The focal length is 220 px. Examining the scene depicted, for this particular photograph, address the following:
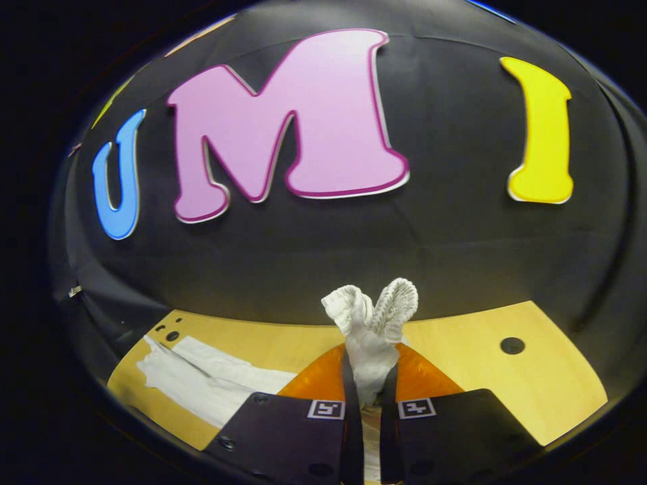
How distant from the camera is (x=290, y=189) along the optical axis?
273 millimetres

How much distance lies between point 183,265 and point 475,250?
0.570 meters

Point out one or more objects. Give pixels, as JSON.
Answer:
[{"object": "cloth", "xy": [201, 378]}, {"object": "table", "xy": [537, 397]}, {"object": "trousers", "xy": [371, 313]}]

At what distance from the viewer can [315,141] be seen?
23.3 centimetres

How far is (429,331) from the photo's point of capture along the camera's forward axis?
37.4 centimetres

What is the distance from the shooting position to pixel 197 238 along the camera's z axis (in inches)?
13.87

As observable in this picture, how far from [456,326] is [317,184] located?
412 mm

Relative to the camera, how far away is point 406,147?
219 mm

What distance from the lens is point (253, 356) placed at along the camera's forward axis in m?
0.398

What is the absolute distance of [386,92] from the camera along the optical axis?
0.187 meters

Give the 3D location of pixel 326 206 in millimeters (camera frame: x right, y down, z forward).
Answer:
(3, -53, 279)

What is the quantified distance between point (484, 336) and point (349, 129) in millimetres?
471

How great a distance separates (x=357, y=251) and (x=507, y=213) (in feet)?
0.793

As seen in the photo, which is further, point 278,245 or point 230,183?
point 278,245

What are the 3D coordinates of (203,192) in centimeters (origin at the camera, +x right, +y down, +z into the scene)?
(-19.2, -8.8, 29.4)

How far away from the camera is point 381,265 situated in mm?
322

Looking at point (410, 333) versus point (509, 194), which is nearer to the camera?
point (509, 194)

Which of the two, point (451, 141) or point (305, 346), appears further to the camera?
point (305, 346)
